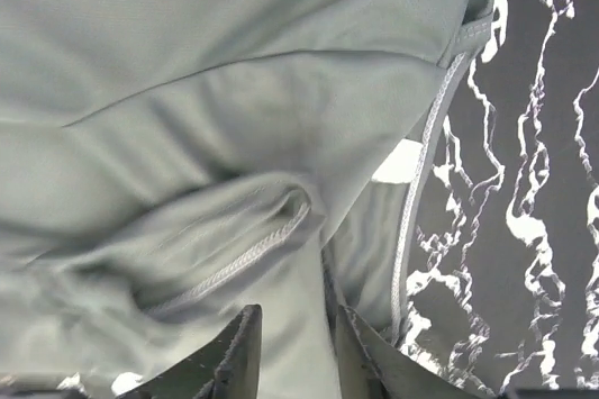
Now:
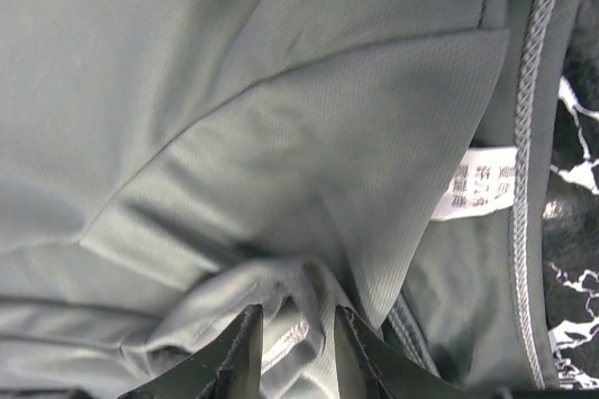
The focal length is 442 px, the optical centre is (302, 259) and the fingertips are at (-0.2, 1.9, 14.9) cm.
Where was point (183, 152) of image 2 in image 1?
[217, 80]
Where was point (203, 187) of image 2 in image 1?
[219, 113]
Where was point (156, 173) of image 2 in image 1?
[187, 88]
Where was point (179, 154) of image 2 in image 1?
[213, 80]
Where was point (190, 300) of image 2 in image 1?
[163, 210]
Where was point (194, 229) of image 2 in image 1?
[197, 145]
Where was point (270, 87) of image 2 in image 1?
[312, 57]
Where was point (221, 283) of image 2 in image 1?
[209, 195]
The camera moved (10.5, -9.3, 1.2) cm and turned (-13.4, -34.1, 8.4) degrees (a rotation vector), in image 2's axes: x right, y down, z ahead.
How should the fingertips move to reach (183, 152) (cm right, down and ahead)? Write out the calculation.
Same point in image 1: (217, 80)
Lens distortion: small
Without the rotation = (217, 80) rotated by (13.4, 34.1, -8.4) degrees = (458, -75)
Parallax in x = 458 - 183 = 275 px
Pixels from centre = 458 - 302 = 156 px
Depth = (focal length × move right - pixels from centre × move ahead) / parallax = (442 × 10.5 - 156 × 1.2) / 275 = (4641 - 187.2) / 275 = 4453.8 / 275 = 16.2 cm
Right of the camera = (x - centre x) × depth / focal length = (183 - 302) × 16.2 / 442 = -4.4 cm
Down from the camera = (y - centre y) × depth / focal length = (152 - 259) × 16.2 / 442 = -3.9 cm
From the fingertips = (right, down, depth) - fingertips = (-4.4, -3.9, 16.2) - (-0.2, 1.9, 14.9) = (-4.2, -5.8, 1.3) cm
Is that point where the fingertips would close? no
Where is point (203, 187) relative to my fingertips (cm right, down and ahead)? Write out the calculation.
Same point in image 1: (219, 113)
Lens distortion: small
Without the rotation = (219, 113) rotated by (13.4, 34.1, -8.4) degrees = (466, -34)
Parallax in x = 466 - 203 = 263 px
Pixels from centre = 466 - 302 = 164 px
Depth = (focal length × move right - pixels from centre × move ahead) / parallax = (442 × 10.5 - 164 × 1.2) / 263 = (4641 - 196.8) / 263 = 4444.2 / 263 = 16.9 cm
Right of the camera = (x - centre x) × depth / focal length = (203 - 302) × 16.9 / 442 = -3.8 cm
Down from the camera = (y - centre y) × depth / focal length = (187 - 259) × 16.9 / 442 = -2.8 cm
From the fingertips = (right, down, depth) - fingertips = (-3.8, -2.8, 16.9) - (-0.2, 1.9, 14.9) = (-3.6, -4.7, 2.0) cm
Is that point where the fingertips would close? no
